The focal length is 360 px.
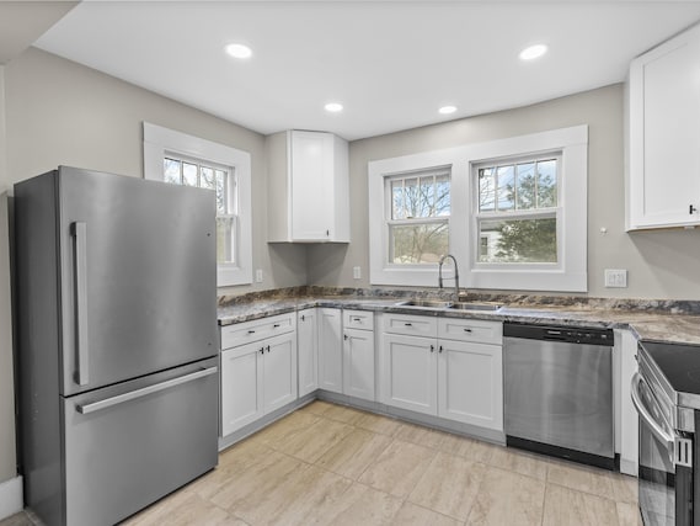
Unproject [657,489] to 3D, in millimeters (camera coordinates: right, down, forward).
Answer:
(1133, 834, 1333)

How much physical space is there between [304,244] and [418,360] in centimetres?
188

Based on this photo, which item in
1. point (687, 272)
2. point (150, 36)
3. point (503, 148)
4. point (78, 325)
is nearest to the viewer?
point (78, 325)

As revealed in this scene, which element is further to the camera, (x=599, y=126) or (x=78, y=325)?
(x=599, y=126)

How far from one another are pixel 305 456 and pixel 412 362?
0.99 metres

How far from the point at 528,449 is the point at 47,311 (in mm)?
2819

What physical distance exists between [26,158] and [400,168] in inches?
106

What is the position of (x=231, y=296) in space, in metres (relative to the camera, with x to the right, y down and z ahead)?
(-1.02, 0.29, 3.18)

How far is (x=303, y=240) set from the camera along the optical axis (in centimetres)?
346

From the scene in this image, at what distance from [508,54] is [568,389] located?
6.65ft

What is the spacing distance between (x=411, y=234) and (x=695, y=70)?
2.17 m

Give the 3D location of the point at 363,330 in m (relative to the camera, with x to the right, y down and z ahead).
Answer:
(0.11, 0.55, 2.99)

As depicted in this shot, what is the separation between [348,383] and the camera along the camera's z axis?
10.1 feet

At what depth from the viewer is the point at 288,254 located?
380 centimetres

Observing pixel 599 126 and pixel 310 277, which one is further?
pixel 310 277

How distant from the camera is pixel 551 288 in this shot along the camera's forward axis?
277 centimetres

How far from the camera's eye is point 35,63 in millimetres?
2041

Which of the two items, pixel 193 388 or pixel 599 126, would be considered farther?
pixel 599 126

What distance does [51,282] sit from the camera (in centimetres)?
168

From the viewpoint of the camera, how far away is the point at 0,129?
186cm

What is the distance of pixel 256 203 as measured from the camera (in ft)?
11.4

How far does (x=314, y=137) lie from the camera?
135 inches

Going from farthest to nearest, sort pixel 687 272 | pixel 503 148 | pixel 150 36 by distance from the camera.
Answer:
pixel 503 148, pixel 687 272, pixel 150 36
